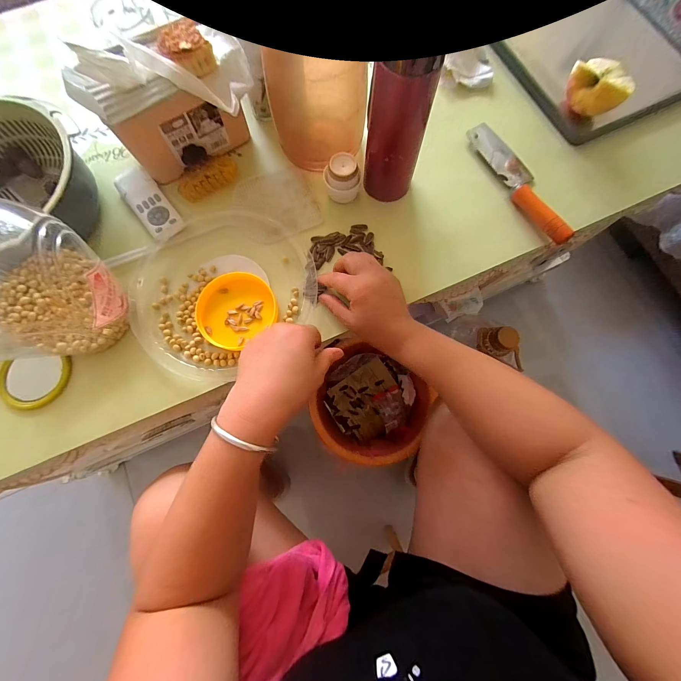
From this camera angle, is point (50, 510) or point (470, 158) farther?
point (50, 510)

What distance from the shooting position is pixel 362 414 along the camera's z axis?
2.088 ft

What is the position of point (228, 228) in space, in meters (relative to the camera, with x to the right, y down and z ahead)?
(-0.159, -0.159, 0.412)

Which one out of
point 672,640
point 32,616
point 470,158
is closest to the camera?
point 672,640

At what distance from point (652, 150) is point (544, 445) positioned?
504 mm

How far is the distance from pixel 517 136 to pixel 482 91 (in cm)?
9.7

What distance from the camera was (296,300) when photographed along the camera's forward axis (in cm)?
38.2

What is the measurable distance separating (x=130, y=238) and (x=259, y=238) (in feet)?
0.623

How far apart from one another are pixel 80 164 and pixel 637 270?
143.7 centimetres

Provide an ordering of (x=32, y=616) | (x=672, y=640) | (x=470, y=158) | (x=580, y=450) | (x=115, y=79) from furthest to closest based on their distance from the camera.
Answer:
(x=32, y=616)
(x=470, y=158)
(x=115, y=79)
(x=580, y=450)
(x=672, y=640)

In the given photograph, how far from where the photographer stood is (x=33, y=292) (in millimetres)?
332

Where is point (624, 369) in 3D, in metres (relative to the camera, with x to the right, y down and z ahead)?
(1.129, 0.115, 1.153)

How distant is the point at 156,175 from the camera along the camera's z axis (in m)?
0.415

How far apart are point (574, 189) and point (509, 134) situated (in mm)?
130

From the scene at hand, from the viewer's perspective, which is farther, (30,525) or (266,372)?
(30,525)

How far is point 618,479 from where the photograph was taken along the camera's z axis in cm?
23.7

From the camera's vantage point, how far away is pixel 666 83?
17.39 inches

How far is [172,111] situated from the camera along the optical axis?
14.20 inches

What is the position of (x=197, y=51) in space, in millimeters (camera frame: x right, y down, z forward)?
(-160, -325, 327)

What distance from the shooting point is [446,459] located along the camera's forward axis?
38.3 centimetres

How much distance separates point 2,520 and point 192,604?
110.2 centimetres

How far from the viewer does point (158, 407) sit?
36.4cm

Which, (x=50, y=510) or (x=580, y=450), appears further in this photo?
(x=50, y=510)
